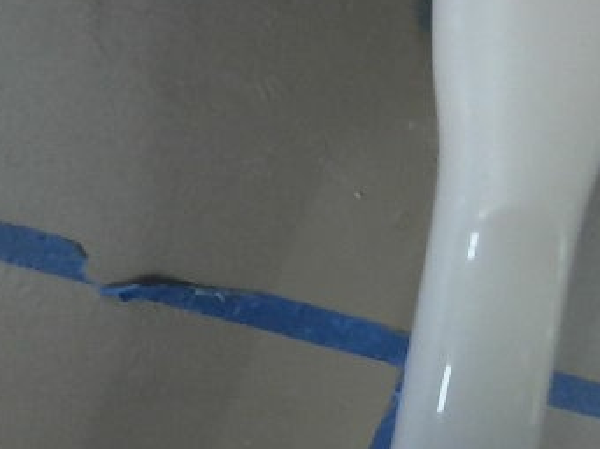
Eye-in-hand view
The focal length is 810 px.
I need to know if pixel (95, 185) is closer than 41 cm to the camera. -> yes
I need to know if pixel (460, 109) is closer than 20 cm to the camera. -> yes
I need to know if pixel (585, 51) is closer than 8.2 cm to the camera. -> no
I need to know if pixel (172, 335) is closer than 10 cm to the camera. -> no
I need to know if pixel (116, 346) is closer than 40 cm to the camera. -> yes
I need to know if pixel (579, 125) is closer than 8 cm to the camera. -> no
